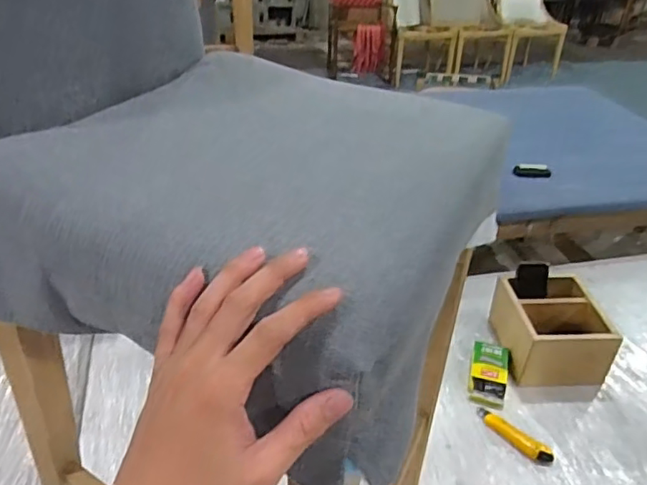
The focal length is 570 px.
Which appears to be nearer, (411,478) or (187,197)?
(187,197)

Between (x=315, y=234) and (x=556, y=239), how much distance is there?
2429mm

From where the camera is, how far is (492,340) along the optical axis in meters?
1.367

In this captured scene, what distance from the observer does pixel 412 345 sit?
372mm

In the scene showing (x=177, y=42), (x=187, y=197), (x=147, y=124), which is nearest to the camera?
(x=187, y=197)

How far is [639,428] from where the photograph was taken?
1155mm

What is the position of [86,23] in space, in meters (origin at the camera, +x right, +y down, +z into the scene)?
(-0.216, -0.201, 0.517)

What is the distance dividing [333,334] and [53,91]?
0.360m

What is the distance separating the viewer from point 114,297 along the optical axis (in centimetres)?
37.6

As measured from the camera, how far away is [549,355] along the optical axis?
46.53 inches

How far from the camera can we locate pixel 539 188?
176.1 cm

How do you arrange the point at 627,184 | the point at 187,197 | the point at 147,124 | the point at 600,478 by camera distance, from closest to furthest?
the point at 187,197 < the point at 147,124 < the point at 600,478 < the point at 627,184

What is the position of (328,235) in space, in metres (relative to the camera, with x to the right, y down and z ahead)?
(0.003, -0.004, 0.365)

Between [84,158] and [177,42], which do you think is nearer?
[84,158]

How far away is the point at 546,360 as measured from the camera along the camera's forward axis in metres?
1.189

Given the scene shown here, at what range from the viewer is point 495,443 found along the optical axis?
1097 mm

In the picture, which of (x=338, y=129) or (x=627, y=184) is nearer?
(x=338, y=129)

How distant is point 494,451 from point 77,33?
99.0 centimetres

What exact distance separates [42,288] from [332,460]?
244mm

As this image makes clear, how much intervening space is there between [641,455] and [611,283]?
52.5cm

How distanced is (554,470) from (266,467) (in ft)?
3.124

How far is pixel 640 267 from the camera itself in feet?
5.230

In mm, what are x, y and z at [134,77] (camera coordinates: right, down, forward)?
(-194, -170, 582)
